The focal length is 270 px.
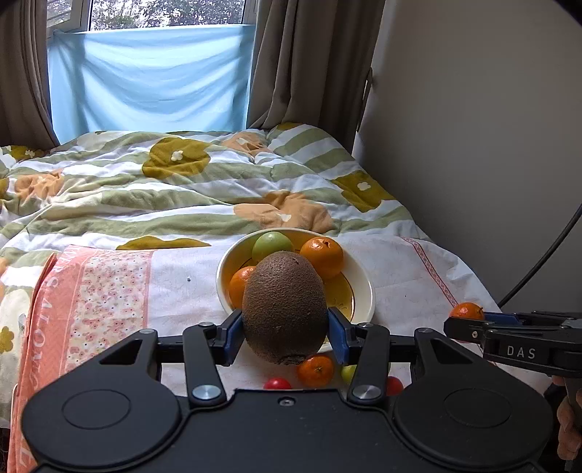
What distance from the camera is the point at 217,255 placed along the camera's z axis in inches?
15.58

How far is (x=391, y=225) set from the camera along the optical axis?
0.791 metres

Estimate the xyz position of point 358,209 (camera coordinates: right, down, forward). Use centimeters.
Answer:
(24.1, -14.6, 88.6)

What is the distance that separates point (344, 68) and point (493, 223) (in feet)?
3.455

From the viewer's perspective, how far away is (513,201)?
641 mm

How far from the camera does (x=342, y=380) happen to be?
0.914ft

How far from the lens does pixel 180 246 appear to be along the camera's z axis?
64.2cm

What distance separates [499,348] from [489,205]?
873 mm

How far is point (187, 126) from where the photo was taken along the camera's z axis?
4.360ft

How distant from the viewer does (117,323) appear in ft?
0.910

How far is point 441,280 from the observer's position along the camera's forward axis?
43.2 cm

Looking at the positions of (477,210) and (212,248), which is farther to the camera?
(477,210)

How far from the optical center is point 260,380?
0.877 feet

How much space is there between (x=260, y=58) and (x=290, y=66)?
0.146 m

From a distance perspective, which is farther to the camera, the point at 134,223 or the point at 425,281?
the point at 134,223

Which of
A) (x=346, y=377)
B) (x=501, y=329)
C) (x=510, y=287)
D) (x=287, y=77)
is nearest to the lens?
(x=501, y=329)

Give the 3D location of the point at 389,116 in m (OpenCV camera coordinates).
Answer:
(0.509, -0.678, 1.157)

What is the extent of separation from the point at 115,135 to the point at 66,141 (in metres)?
0.562

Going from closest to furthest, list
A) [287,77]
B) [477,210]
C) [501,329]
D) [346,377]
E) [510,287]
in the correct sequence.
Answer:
1. [501,329]
2. [346,377]
3. [510,287]
4. [477,210]
5. [287,77]

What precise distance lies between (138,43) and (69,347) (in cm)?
147.4

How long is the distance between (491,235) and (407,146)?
0.568 m

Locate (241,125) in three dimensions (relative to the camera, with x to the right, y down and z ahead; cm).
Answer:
(-25.8, -72.9, 142.5)

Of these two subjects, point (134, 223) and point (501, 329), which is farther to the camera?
point (134, 223)
